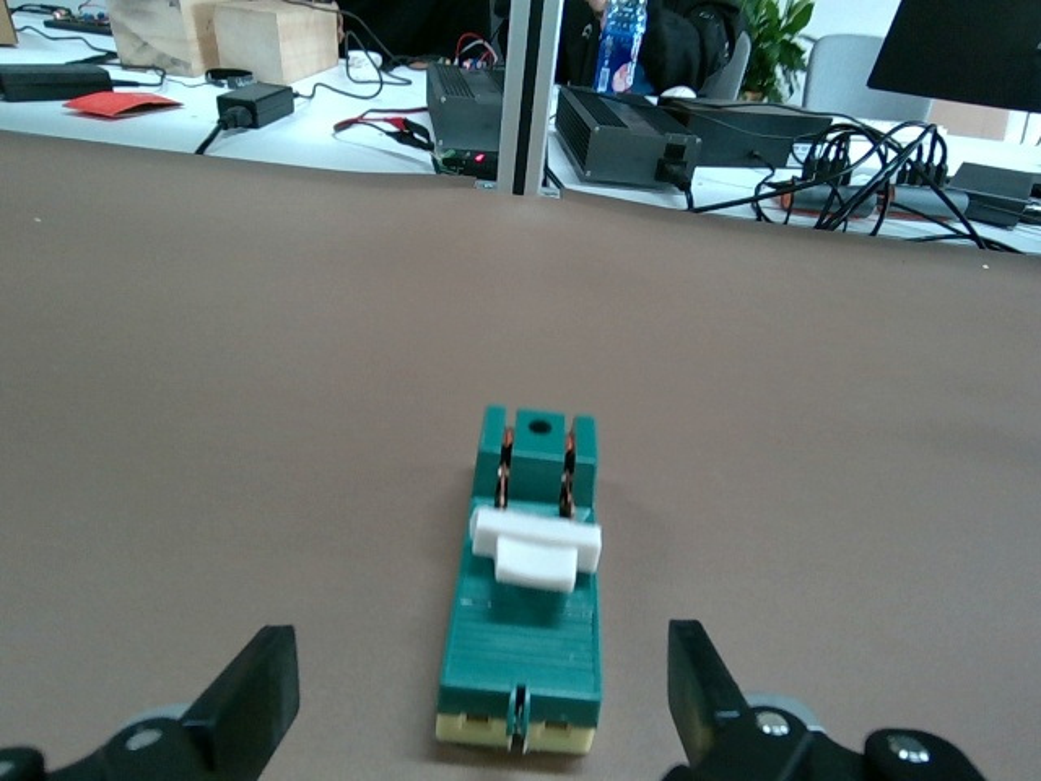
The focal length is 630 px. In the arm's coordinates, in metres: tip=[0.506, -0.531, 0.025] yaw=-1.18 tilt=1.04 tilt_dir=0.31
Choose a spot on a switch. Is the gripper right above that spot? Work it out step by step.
Switch: pixel (524, 601)
Spot straight below the gripper: (485, 639)
Error right in the image ~ 0.011 m
Error up in the image ~ 0.013 m
Image right, in the arm's axes = (cos(yaw), sin(yaw)) = (cos(-1.18), sin(-1.18)) = (0.381, -0.925)
Image up, in the arm's axes = (-sin(yaw), cos(yaw)) = (0.925, 0.381)
Move = error right * image right + error up * image up = 0.011 * (0.381, -0.925) + 0.013 * (0.925, 0.381) = (0.016, -0.005) m
Goal = tip + move = (0.506, -0.531) + (0.016, -0.005) = (0.522, -0.536) m
Distance to move = sqrt(0.016**2 + (-0.005)**2) = 0.017 m
Lined up (within 0.02 m)? 0.017 < 0.02, so yes
